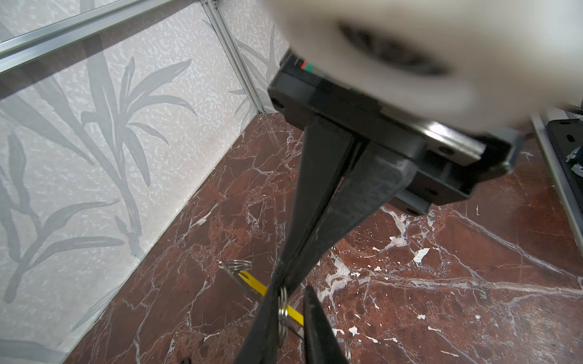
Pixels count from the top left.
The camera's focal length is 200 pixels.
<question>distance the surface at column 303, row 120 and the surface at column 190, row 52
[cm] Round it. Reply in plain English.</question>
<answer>Roughly 67cm.</answer>
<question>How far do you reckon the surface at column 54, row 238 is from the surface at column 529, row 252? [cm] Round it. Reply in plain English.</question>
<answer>Estimated: 76cm.</answer>
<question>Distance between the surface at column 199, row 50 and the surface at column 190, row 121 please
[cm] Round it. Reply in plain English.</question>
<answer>Roughly 21cm in a straight line.</answer>
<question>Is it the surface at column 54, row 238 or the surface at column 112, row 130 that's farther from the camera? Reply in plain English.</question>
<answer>The surface at column 112, row 130 is further away.</answer>
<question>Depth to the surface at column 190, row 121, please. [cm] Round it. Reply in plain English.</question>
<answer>61cm.</answer>
